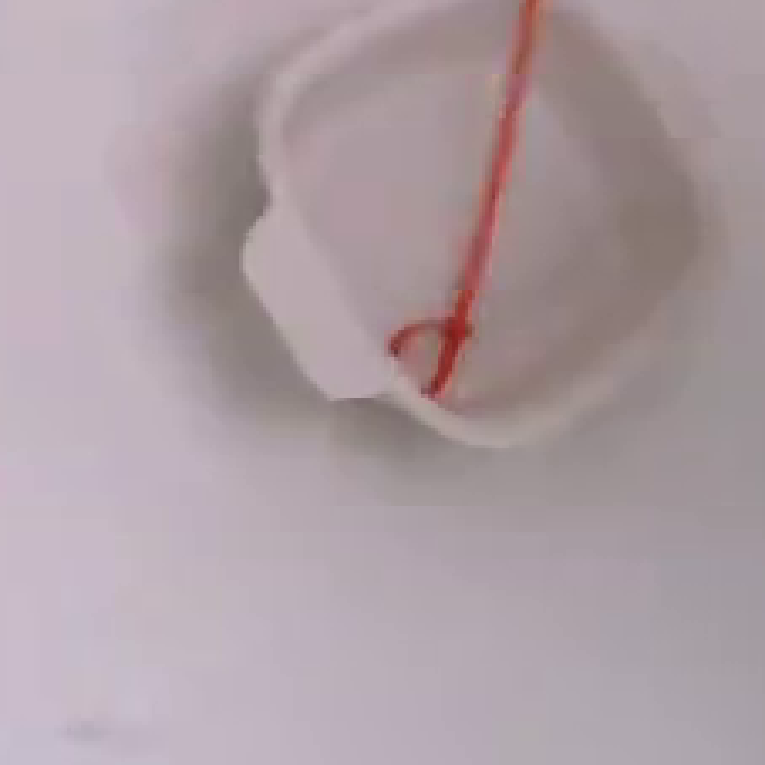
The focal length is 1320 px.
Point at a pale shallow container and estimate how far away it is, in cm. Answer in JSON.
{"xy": [379, 123], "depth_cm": 47.8}
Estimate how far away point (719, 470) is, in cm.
50.4
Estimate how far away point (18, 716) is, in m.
0.326
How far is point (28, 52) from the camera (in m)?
0.409
